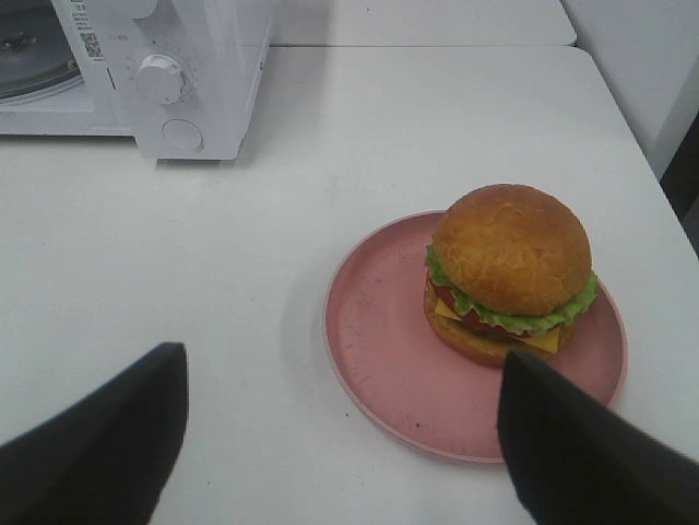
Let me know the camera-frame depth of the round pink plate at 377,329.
It's about 40 cm away.
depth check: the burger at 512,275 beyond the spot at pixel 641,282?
No
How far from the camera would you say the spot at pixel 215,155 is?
It's about 52 cm away.
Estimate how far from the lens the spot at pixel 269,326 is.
I'd estimate 41 cm.
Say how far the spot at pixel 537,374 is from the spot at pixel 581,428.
Somewhere around 2 cm.
